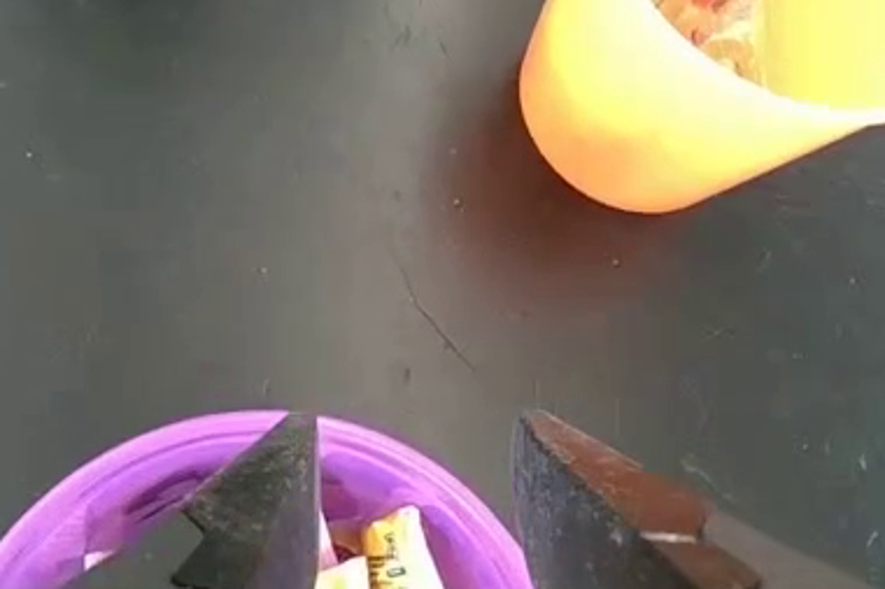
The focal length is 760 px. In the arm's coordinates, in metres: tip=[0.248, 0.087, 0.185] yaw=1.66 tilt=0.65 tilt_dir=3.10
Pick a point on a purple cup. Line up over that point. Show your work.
Purple cup: pixel (378, 476)
Spot straight below the gripper: (346, 499)
Gap right in the picture: about 0.007 m
Gap up in the picture: about 0.005 m
Picture right, in the arm's axes = (cos(yaw), sin(yaw)) = (cos(1.66), sin(1.66)) = (-0.089, 0.996)
Picture up, in the arm's axes = (-sin(yaw), cos(yaw)) = (-0.996, -0.089)
Move = gap right * picture right + gap up * picture up = 0.007 * (-0.089, 0.996) + 0.005 * (-0.996, -0.089) = (-0.006, 0.007) m
New position = tip + move = (0.248, 0.087) + (-0.006, 0.007) = (0.242, 0.094) m
Length of the move = sqrt((-0.006)^2 + 0.007^2) = 0.009 m
Lined up already (within 0.02 m)? 0.009 < 0.02, so yes
